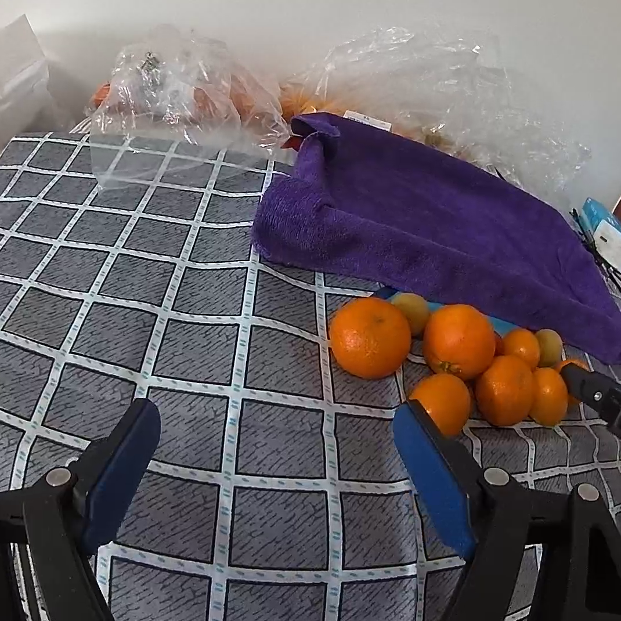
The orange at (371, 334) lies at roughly 162 mm from the camera.
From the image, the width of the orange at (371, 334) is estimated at 40 mm.
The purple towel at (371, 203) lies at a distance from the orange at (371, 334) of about 160 mm.
